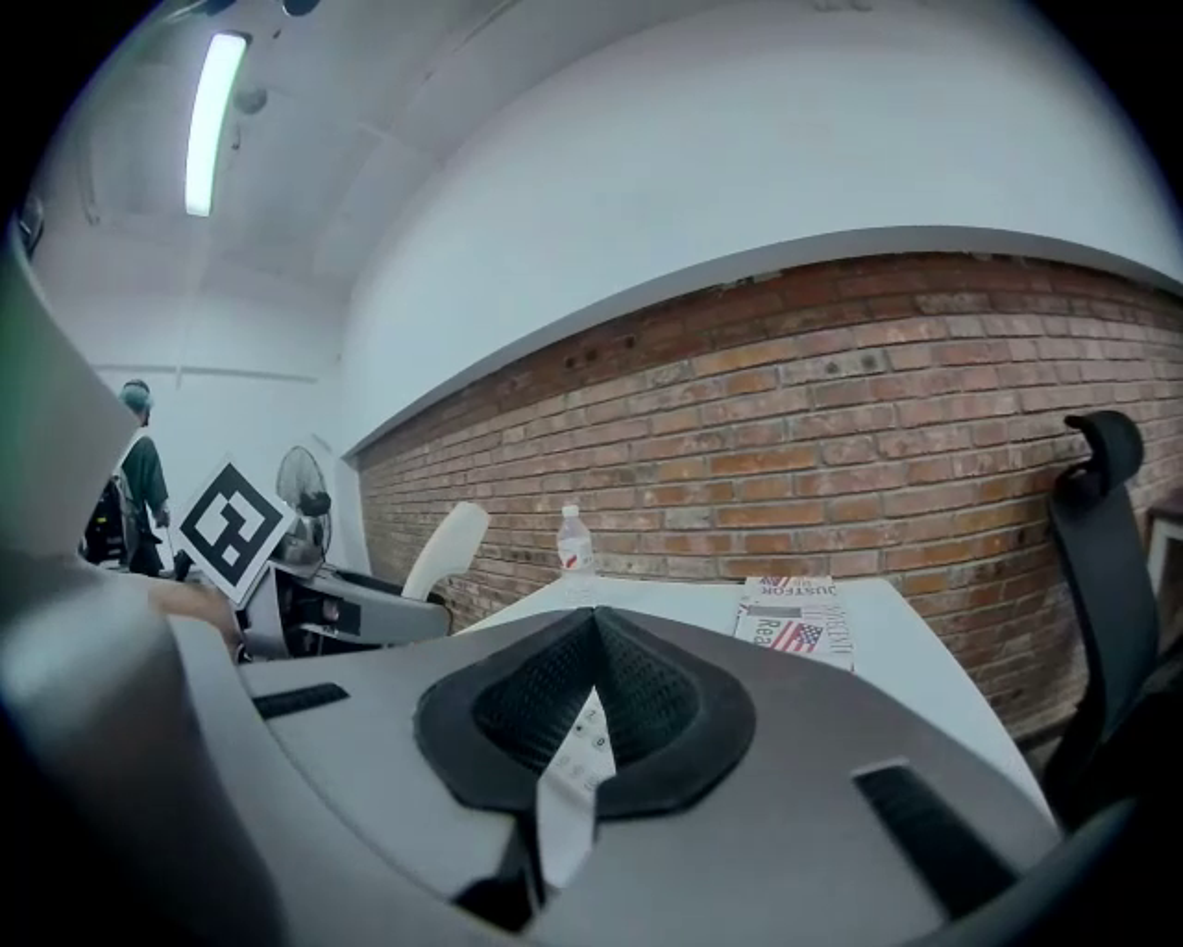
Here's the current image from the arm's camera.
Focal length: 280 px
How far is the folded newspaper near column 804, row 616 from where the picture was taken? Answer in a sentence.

The distance between the lens and the folded newspaper near column 804, row 616 is 0.338 m.

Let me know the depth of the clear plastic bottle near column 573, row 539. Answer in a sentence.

Looking through the camera, the clear plastic bottle near column 573, row 539 is about 0.543 m away.

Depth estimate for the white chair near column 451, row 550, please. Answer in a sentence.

Measured from the camera, the white chair near column 451, row 550 is 0.192 m away.

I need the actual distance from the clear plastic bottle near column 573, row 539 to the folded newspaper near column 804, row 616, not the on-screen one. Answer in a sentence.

The actual distance between the clear plastic bottle near column 573, row 539 and the folded newspaper near column 804, row 616 is close to 0.424 m.

